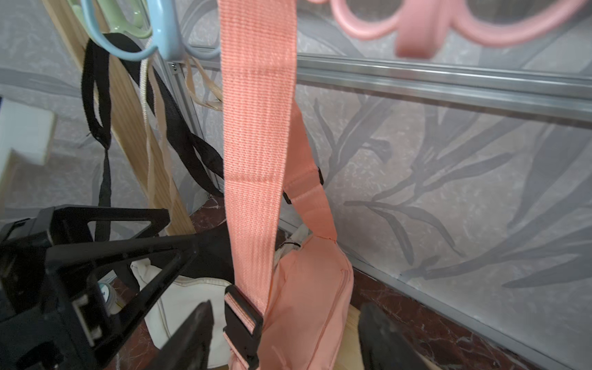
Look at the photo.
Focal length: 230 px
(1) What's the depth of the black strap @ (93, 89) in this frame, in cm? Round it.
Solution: About 24 centimetres.
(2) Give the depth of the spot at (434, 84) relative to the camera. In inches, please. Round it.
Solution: It's about 11 inches away.
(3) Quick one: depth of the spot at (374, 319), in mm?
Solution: Estimated at 83 millimetres.
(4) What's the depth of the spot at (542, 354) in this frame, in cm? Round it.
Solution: Approximately 42 centimetres.
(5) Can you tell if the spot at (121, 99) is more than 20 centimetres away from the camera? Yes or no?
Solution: yes
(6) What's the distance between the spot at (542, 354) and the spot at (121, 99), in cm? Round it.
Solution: Looks like 75 centimetres.
